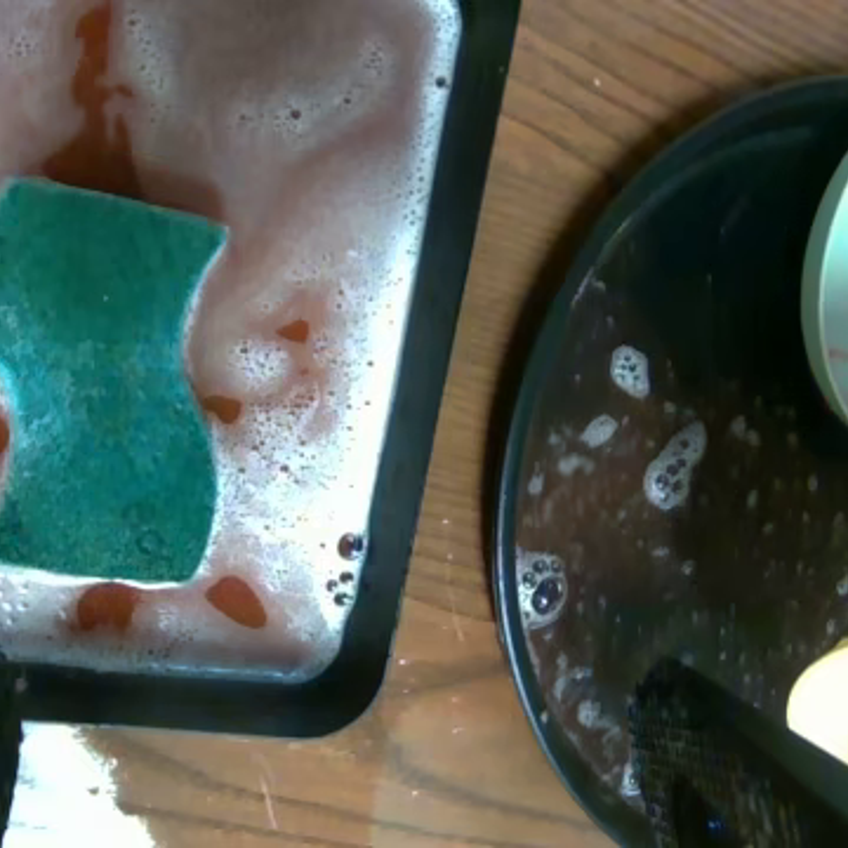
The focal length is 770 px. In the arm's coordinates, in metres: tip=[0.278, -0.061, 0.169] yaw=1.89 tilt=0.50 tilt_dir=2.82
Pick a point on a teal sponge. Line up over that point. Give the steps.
Teal sponge: at (97, 387)
Spot straight below the gripper: (170, 503)
Gap right in the picture ≈ -0.022 m
Gap up in the picture ≈ 0.036 m
Picture right, in the arm's axes = (cos(yaw), sin(yaw)) = (cos(1.89), sin(1.89)) = (-0.314, 0.949)
Picture up, in the arm's axes = (-sin(yaw), cos(yaw)) = (-0.949, -0.314)
Move = gap right × picture right + gap up × picture up = -0.022 × (-0.314, 0.949) + 0.036 × (-0.949, -0.314) = (-0.027, -0.032) m
New position = tip + move = (0.278, -0.061) + (-0.027, -0.032) = (0.251, -0.093) m
Distance to move = √((-0.027)² + (-0.032)²) = 0.042 m
Lined up to begin with (within 0.02 m)? 0.042 ≥ 0.02, so no
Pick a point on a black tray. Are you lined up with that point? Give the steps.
Black tray: at (674, 354)
Spot straight below the gripper: (170, 503)
Gap right in the picture ≈ 0.206 m
Gap up in the picture ≈ 0.052 m
Picture right, in the arm's axes = (cos(yaw), sin(yaw)) = (cos(1.89), sin(1.89)) = (-0.314, 0.949)
Picture up, in the arm's axes = (-sin(yaw), cos(yaw)) = (-0.949, -0.314)
Move = gap right × picture right + gap up × picture up = 0.206 × (-0.314, 0.949) + 0.052 × (-0.949, -0.314) = (-0.114, 0.179) m
New position = tip + move = (0.278, -0.061) + (-0.114, 0.179) = (0.164, 0.118) m
Distance to move = √((-0.114)² + 0.179²) = 0.212 m
Lined up (within 0.02 m)? 0.212 ≥ 0.02, so no
